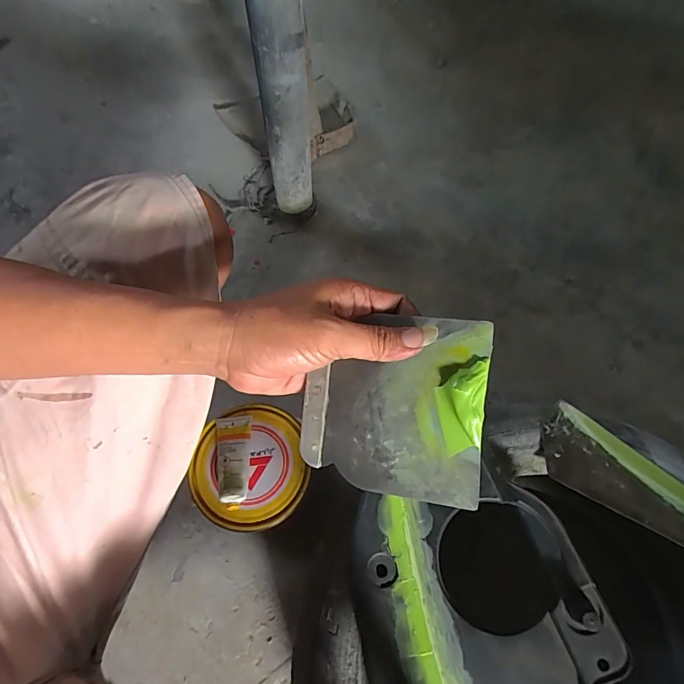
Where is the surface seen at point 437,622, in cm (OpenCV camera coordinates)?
(9.2, 26.9, 40.5)

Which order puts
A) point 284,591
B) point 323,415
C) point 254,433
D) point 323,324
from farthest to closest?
point 284,591 > point 254,433 > point 323,415 > point 323,324

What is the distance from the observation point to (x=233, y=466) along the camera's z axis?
0.490 metres

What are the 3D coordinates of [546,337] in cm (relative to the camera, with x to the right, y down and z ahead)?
(37.2, -0.8, 76.6)

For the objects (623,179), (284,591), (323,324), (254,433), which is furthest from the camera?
(623,179)

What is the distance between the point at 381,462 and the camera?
0.281m

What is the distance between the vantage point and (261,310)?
0.258m

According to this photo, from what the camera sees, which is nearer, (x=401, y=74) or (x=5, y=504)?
(x=5, y=504)

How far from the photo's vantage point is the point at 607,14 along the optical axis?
3.682ft

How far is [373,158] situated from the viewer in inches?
36.36

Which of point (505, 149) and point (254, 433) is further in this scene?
point (505, 149)

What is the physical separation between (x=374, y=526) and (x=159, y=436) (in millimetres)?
227

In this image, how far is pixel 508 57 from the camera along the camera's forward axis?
1137 mm

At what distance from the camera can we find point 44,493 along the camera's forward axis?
1.069 feet

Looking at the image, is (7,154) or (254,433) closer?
(254,433)

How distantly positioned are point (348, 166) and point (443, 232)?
0.264 m

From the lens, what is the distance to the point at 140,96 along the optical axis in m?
1.052

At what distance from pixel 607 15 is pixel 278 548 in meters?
1.505

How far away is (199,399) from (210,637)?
416 mm

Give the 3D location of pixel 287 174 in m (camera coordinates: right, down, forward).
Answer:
(-0.098, -0.299, 0.753)

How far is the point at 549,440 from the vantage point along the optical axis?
19.16 inches

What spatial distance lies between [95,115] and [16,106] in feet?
0.660

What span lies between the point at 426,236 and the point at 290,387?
627mm
